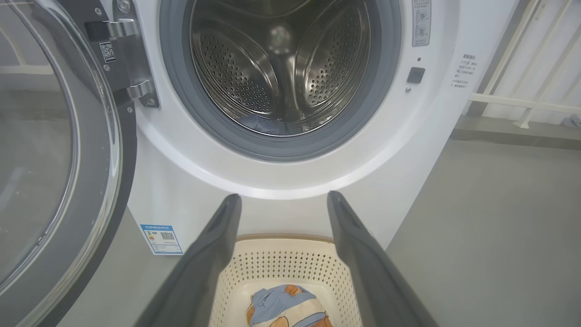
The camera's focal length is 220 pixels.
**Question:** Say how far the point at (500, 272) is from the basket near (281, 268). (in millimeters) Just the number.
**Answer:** 616

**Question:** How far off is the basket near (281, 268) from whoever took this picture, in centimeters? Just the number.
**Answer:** 51.8

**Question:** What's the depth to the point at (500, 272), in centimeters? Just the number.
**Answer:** 59.6

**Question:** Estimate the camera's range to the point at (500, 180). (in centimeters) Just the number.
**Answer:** 97.1

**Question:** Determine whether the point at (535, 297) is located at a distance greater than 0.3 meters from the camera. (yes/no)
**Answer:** Yes.

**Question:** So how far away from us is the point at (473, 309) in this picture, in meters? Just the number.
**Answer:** 0.512

